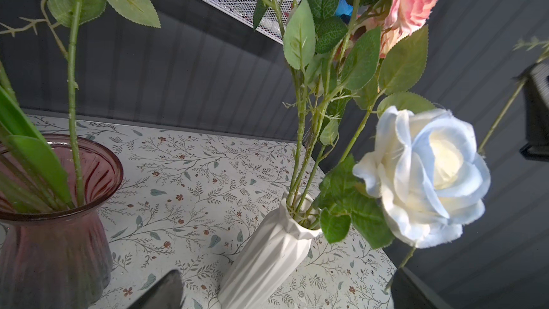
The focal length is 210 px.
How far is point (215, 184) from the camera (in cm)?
57.1
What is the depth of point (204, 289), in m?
0.381
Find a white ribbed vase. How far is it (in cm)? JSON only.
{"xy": [268, 258], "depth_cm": 28.9}
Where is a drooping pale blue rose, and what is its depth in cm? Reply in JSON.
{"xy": [427, 176], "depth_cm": 11.2}
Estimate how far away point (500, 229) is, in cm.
57.7
